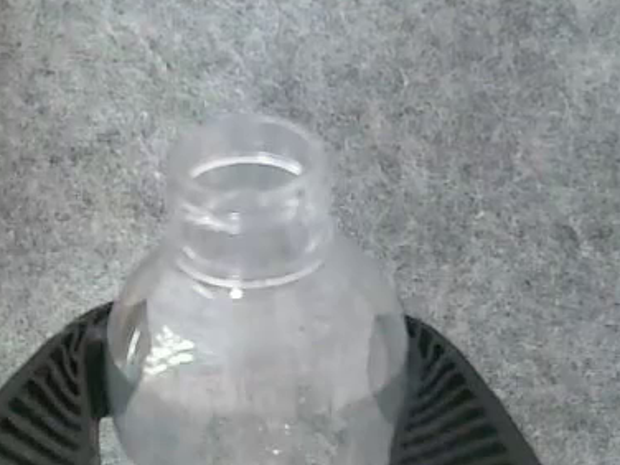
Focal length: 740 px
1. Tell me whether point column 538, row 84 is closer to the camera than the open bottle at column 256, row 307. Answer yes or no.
No
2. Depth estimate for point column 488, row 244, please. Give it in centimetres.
Looks like 21.9 cm.
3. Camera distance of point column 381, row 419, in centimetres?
Estimated at 11.8 cm.
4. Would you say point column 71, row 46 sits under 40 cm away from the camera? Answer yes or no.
Yes
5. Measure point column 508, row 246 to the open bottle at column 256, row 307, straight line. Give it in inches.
Estimated: 4.8 in.
